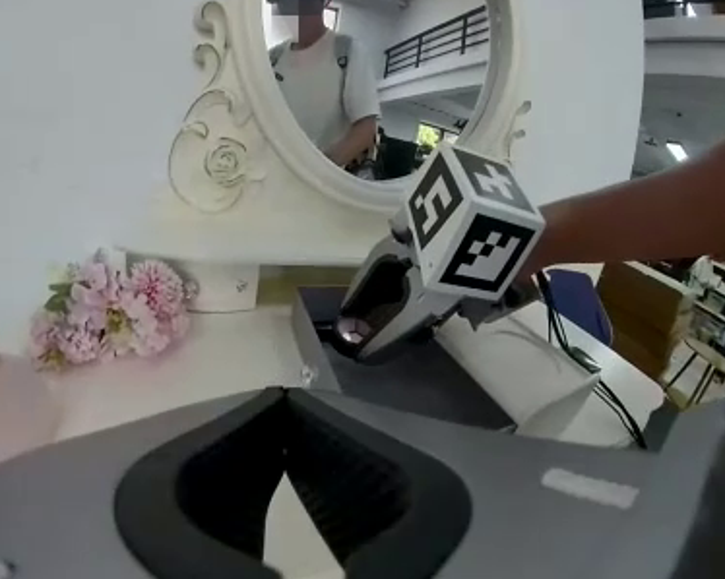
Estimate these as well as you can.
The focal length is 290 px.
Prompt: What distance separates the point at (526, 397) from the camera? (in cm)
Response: 24.2 cm.

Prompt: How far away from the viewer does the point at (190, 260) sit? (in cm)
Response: 28.1 cm.

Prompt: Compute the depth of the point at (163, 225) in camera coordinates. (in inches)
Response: 13.3 in.

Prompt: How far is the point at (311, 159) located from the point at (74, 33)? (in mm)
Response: 410 mm.

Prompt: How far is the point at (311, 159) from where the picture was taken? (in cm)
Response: 40.0 cm.

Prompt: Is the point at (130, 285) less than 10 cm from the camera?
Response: No.

